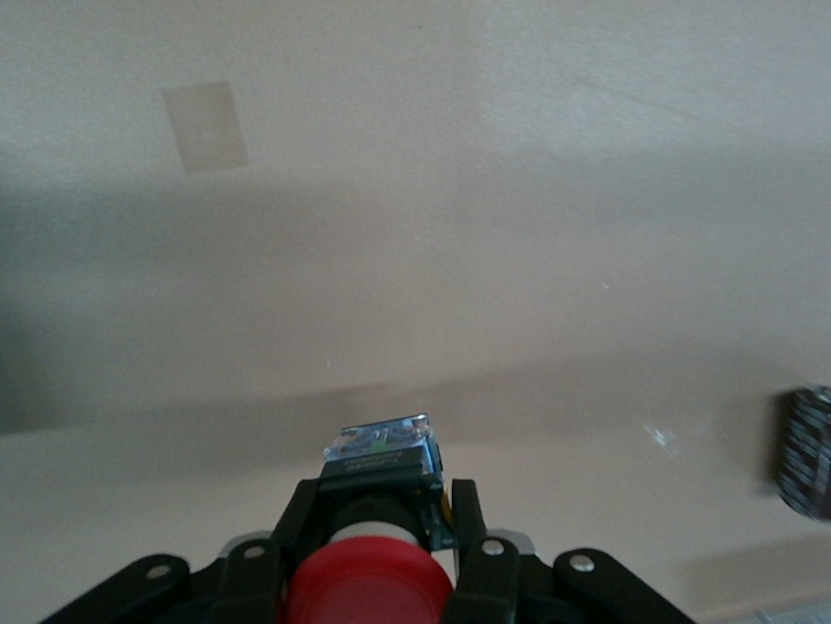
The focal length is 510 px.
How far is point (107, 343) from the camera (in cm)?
19.9
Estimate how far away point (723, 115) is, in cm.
20.6
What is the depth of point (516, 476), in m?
0.245
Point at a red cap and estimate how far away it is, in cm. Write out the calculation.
Pixel: (359, 579)
Edges: (292, 580), (448, 580)
Span in pixels = 448 − 292 = 156 px
Actual span ≈ 3.4 cm
Depth = focal length × actual span / span in pixels = 510 × 3.4 / 156 = 11.1 cm
